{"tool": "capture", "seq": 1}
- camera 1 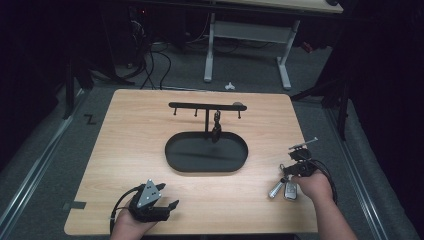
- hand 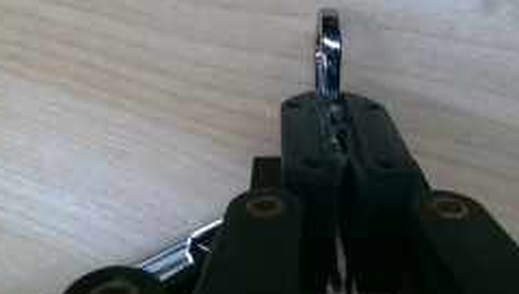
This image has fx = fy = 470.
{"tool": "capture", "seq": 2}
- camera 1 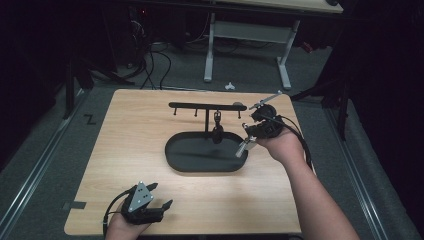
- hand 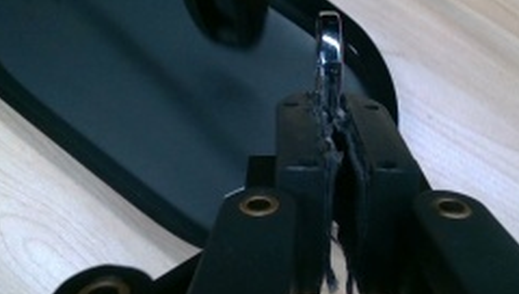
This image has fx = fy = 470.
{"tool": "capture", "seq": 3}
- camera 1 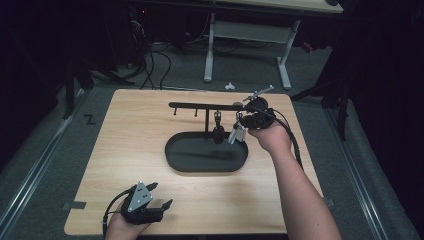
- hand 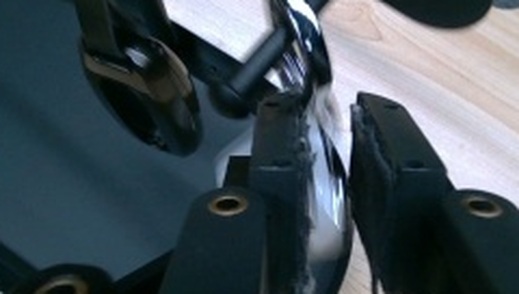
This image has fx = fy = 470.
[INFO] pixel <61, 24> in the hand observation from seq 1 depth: 12.7 cm.
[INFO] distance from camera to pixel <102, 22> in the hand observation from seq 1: 12.5 cm.
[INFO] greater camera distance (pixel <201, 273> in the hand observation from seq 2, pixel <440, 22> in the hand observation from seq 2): Pixel <440, 22> in the hand observation from seq 2.
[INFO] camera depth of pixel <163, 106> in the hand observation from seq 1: 12.4 cm.
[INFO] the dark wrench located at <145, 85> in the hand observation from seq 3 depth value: 15.2 cm.
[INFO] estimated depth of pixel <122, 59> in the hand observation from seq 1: 12.5 cm.
